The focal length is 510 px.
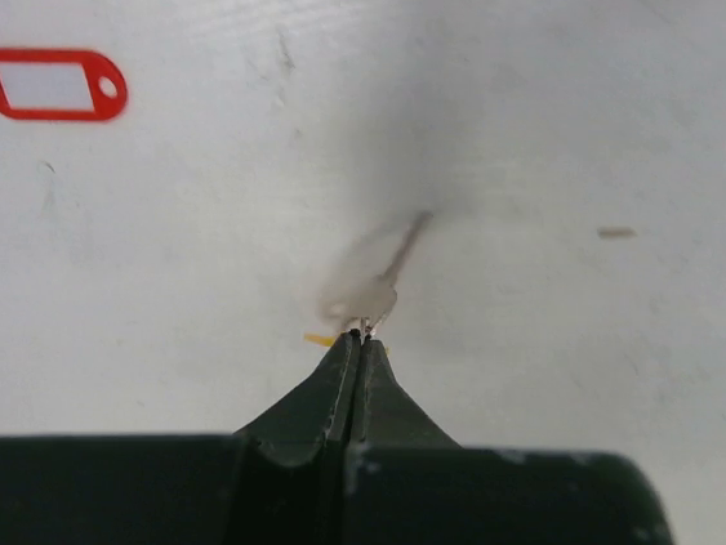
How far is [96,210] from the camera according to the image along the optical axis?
19.3 centimetres

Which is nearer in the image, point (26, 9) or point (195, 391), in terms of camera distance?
point (26, 9)

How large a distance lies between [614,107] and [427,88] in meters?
0.059

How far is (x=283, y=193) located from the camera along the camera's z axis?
0.182 metres

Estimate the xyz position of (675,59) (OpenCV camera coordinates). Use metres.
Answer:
(0.092, -0.063, 0.148)

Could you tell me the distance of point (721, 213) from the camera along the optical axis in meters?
0.168

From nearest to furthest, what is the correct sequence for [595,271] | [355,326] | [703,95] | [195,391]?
[703,95]
[595,271]
[355,326]
[195,391]

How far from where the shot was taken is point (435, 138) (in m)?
0.167

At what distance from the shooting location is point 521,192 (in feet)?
0.566

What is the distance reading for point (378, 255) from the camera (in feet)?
0.624

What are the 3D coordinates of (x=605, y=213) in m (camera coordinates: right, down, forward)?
(0.084, -0.021, 0.173)

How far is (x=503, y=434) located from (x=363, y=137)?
0.149m

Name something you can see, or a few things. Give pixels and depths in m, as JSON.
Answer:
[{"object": "red key", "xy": [53, 84], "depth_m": 0.170}]

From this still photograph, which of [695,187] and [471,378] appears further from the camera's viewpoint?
[471,378]

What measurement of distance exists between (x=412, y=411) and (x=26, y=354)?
21.8cm

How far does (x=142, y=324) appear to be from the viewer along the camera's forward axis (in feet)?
0.714

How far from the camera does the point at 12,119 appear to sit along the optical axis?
0.179 m

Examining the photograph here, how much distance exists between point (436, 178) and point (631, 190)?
66mm
